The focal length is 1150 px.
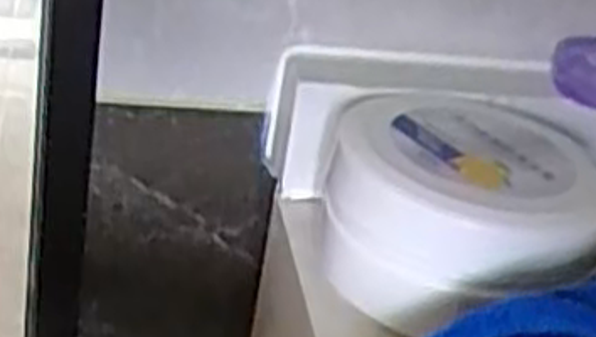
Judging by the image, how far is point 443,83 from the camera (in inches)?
19.03

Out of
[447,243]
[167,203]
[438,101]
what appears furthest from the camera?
[167,203]

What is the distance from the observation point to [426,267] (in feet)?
1.286

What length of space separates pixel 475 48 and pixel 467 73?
1.1 centimetres

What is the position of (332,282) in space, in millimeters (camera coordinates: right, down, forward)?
(12, 41, 417)

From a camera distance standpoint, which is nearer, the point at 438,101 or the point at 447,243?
the point at 447,243

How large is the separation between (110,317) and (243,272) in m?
0.070

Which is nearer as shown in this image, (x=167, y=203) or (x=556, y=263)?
(x=556, y=263)

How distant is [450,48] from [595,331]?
19.8 centimetres

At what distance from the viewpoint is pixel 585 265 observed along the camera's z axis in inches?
15.73

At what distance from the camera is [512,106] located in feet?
1.539

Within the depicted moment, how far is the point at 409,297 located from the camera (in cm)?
40.0

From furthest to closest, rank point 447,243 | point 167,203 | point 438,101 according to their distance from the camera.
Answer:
point 167,203
point 438,101
point 447,243

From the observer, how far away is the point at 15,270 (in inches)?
71.89

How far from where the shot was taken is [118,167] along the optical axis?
503 mm

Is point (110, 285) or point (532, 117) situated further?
point (110, 285)

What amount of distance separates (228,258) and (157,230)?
0.035 m

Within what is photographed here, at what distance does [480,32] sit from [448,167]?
0.100m

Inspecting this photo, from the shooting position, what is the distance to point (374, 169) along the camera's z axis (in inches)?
15.93

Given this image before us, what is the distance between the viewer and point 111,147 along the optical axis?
495 mm

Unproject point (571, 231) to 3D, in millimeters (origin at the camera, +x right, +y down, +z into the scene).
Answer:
(90, 21, 384)

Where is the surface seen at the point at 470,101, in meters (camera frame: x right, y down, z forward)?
(0.069, -0.027, 0.464)

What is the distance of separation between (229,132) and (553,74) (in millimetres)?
142
